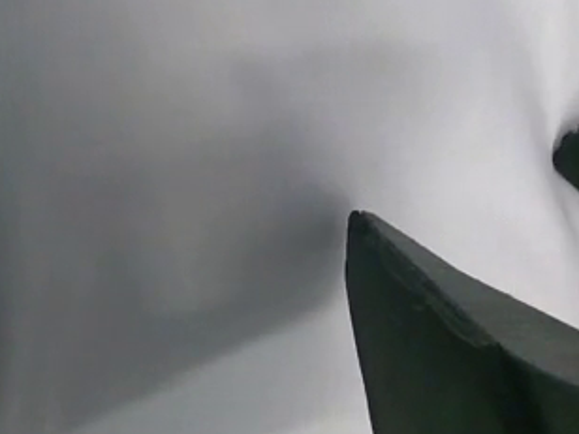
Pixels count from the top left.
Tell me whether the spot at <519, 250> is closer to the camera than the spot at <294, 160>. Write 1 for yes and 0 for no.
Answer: 0
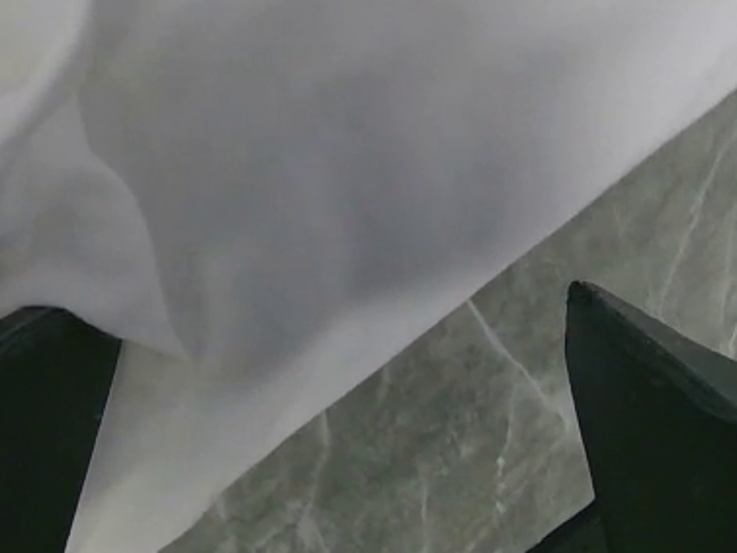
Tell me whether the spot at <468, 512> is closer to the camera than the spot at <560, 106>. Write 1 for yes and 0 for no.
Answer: 0
